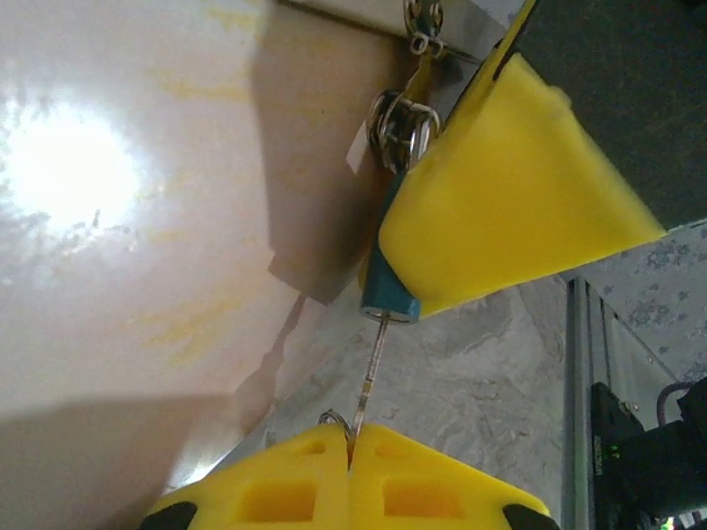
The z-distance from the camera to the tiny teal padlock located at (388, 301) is 86 millimeters.
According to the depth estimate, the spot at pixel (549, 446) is 378 millimeters from the camera.
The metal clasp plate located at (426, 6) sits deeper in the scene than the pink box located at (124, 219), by 44 millimeters.
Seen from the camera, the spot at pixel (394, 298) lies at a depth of 86 millimeters.
